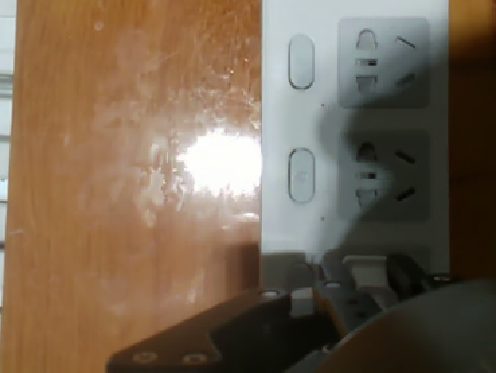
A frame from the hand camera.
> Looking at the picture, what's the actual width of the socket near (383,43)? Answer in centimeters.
3.4 cm
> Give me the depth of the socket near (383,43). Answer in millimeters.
It's roughly 225 mm from the lens.
